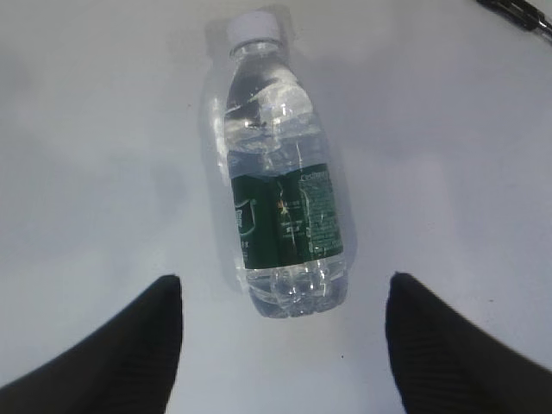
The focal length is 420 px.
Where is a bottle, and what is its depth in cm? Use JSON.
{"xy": [286, 215], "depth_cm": 23.0}
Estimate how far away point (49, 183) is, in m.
0.285
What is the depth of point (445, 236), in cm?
29.1
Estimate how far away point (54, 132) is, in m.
0.286
